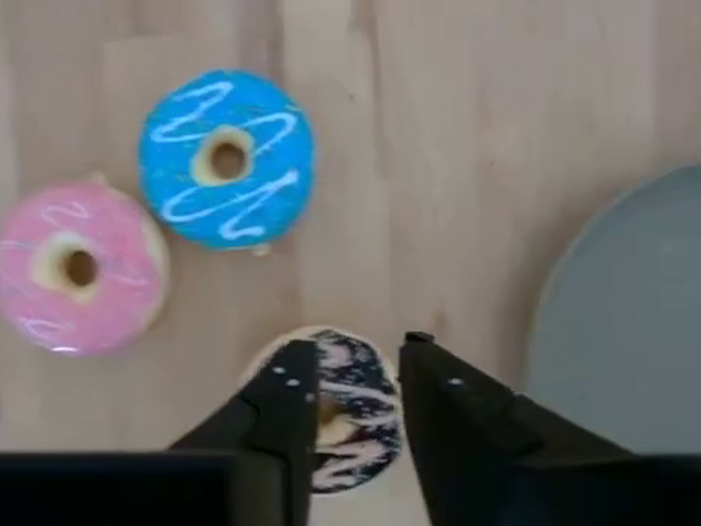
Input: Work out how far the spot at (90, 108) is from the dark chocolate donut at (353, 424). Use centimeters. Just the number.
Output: 20.4
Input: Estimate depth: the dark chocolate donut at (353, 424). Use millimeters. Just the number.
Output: 232
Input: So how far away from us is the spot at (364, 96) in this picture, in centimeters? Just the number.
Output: 25.1
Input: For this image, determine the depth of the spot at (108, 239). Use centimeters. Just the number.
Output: 21.4
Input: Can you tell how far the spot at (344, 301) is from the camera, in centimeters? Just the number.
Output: 25.6
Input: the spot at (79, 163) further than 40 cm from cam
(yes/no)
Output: no
